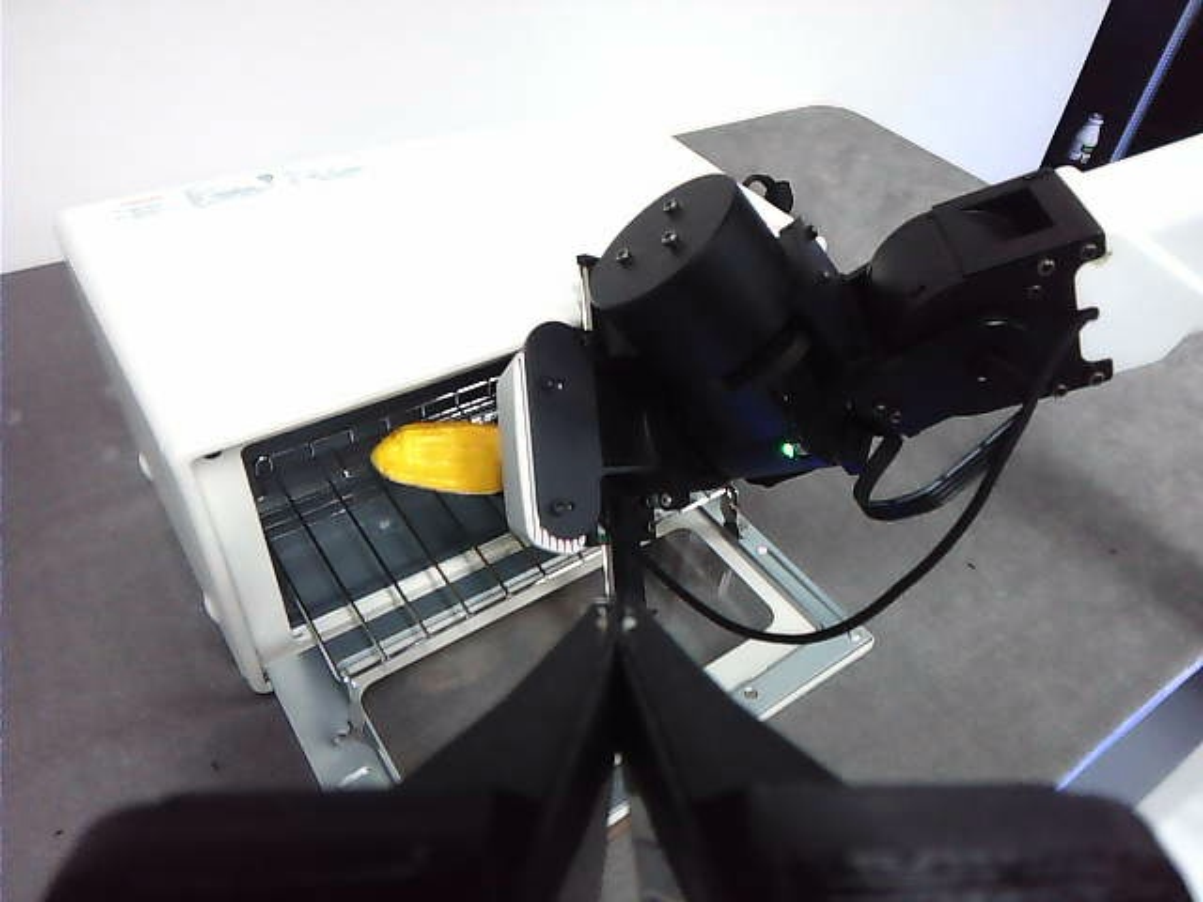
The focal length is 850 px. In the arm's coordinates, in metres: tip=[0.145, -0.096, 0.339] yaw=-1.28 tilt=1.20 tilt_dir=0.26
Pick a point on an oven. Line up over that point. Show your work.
Oven: pixel (376, 245)
Spot straight below the gripper: below the image
Gap right in the image ≈ -0.111 m
Gap up in the image ≈ 0.319 m
Image right, in the arm's axes = (cos(yaw), sin(yaw)) = (cos(-1.28), sin(-1.28)) = (0.287, -0.958)
Image up, in the arm's axes = (-sin(yaw), cos(yaw)) = (0.958, 0.287)
Move = gap right · image right + gap up · image up = -0.111 · (0.287, -0.958) + 0.319 · (0.958, 0.287) = (0.274, 0.198) m
New position = tip + move = (0.145, -0.096) + (0.274, 0.198) = (0.419, 0.102) m
Distance to move = √(0.274² + 0.198²) = 0.338 m
Lined up before the move (within 0.02 m)? 0.338 ≥ 0.02, so no
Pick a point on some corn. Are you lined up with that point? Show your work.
Corn: pixel (442, 455)
Spot straight below the gripper: below the image
Gap right in the image ≈ -0.060 m
Gap up in the image ≈ 0.187 m
Image right, in the arm's axes = (cos(yaw), sin(yaw)) = (cos(-1.28), sin(-1.28)) = (0.287, -0.958)
Image up, in the arm's axes = (-sin(yaw), cos(yaw)) = (0.958, 0.287)
Move = gap right · image right + gap up · image up = -0.060 · (0.287, -0.958) + 0.187 · (0.958, 0.287) = (0.162, 0.111) m
New position = tip + move = (0.145, -0.096) + (0.162, 0.111) = (0.307, 0.015) m
Distance to move = √(0.162² + 0.111²) = 0.196 m
Lined up (within 0.02 m)? 0.196 ≥ 0.02, so no
